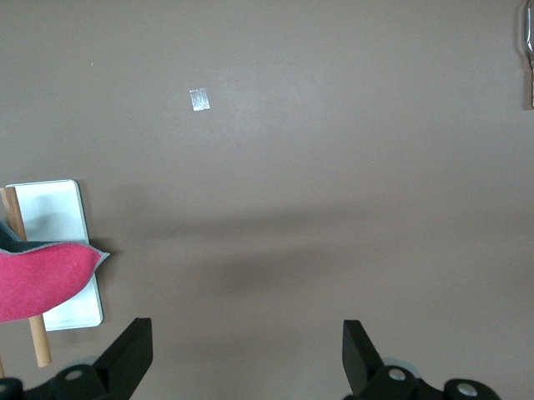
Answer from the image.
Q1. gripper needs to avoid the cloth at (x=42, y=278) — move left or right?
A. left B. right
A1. B.

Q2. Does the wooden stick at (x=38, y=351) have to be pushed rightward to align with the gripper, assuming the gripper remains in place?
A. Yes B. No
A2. A.

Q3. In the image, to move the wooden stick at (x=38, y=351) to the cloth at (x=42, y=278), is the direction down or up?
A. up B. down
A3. A.

